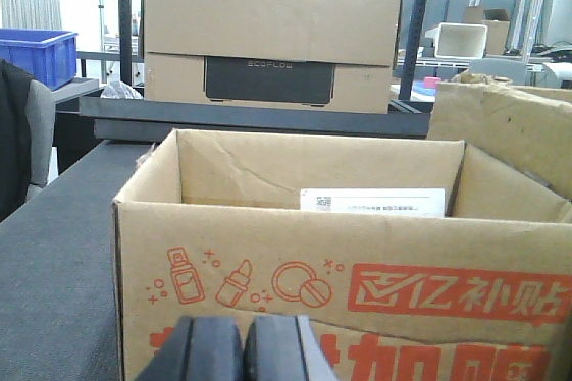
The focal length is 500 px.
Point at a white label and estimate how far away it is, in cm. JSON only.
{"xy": [374, 201], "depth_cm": 35.6}
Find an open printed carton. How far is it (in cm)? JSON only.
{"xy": [342, 319], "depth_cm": 21.2}
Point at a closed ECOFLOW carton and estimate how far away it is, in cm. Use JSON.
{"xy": [271, 45], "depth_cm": 94.1}
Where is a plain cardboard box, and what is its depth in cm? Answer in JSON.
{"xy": [501, 125], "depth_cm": 32.2}
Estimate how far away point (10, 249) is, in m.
0.541
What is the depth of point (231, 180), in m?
0.358
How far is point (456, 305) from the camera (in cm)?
20.8
